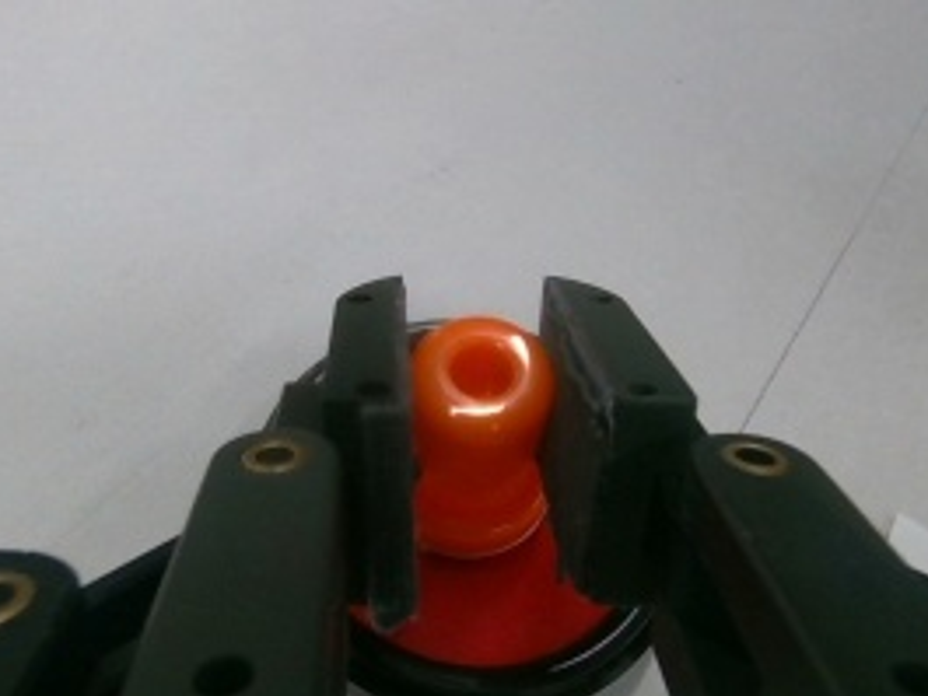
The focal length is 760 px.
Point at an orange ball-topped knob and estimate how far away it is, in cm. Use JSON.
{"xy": [478, 361], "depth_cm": 9.8}
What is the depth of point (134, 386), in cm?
13.7
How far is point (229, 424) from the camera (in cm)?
13.5
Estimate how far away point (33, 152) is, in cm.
16.6
